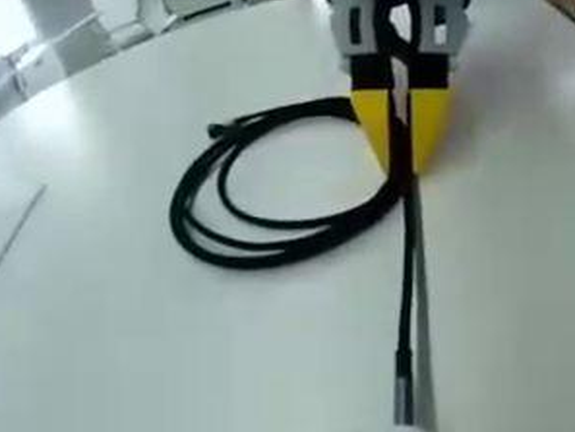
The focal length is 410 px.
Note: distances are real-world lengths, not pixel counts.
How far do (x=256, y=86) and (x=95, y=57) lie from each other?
10.303ft

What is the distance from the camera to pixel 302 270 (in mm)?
192

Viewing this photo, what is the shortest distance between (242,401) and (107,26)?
150.00 inches

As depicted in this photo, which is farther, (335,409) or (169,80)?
(169,80)

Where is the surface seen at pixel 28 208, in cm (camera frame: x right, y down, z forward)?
(-26.9, -2.4, 36.3)

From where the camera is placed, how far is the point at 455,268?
16.7cm

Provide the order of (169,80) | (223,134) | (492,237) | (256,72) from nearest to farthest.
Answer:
(492,237)
(223,134)
(256,72)
(169,80)

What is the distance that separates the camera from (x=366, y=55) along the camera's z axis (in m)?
0.216

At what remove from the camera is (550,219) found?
17.0 cm

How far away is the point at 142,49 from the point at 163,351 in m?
0.671

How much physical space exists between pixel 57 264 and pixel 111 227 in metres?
0.053

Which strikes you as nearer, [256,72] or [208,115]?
[208,115]

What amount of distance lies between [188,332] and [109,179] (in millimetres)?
200

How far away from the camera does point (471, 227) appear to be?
0.181 meters

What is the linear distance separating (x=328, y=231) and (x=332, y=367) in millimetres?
71

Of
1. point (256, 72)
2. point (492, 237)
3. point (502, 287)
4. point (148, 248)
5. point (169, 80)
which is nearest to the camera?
point (502, 287)

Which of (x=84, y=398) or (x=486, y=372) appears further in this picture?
(x=84, y=398)

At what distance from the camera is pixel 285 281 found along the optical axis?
0.190 m

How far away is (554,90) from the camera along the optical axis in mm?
254

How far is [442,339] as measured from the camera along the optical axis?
0.145m

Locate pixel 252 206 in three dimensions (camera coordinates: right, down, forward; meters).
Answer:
(-0.020, -0.006, 0.237)

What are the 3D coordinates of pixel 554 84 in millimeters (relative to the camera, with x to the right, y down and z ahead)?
(199, -116, 260)

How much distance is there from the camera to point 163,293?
21.0cm
